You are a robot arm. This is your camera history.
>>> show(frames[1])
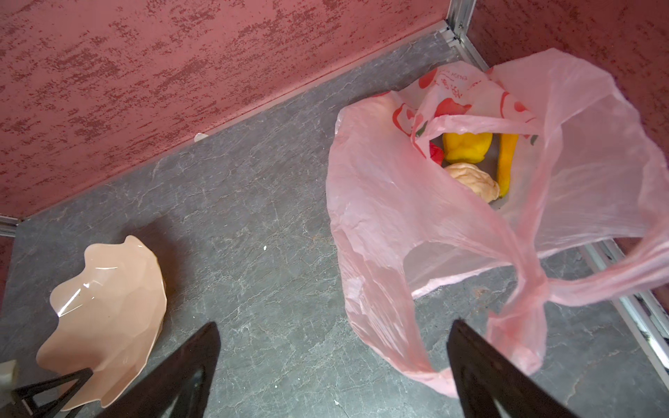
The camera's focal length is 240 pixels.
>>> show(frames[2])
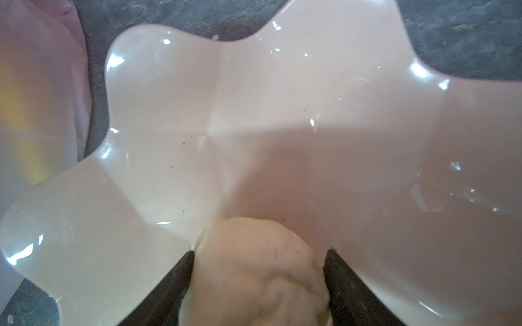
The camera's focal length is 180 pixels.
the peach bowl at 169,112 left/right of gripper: left
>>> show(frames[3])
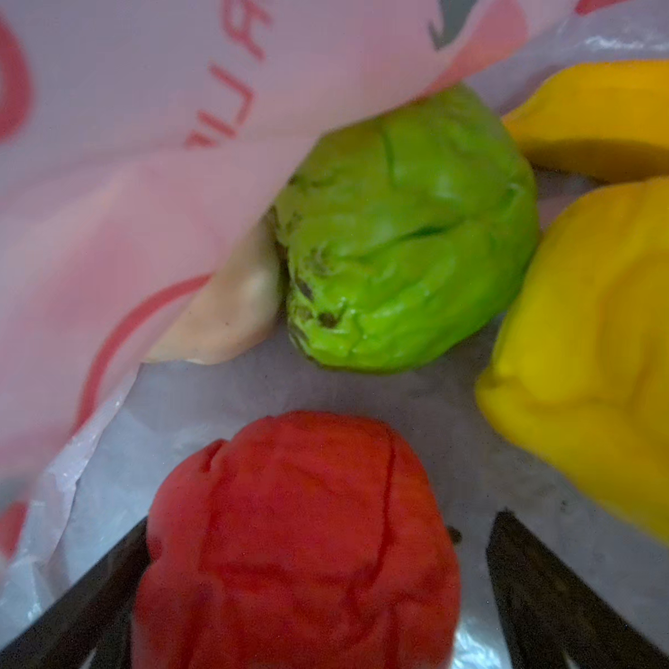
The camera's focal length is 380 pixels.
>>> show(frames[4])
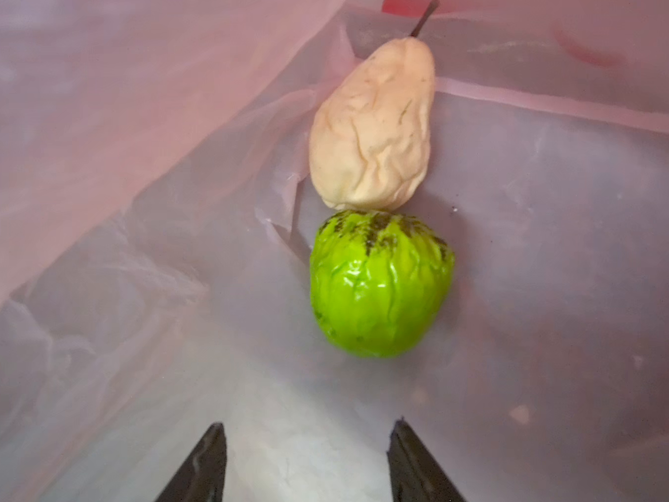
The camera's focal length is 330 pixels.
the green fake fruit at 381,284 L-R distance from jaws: right 36 millimeters
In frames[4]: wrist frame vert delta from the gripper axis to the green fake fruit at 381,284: up 10 millimeters
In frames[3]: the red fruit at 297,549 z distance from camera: 79 millimeters
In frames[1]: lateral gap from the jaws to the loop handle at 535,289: right 108 millimeters
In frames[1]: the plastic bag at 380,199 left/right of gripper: right
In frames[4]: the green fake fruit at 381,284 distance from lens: 148 millimeters
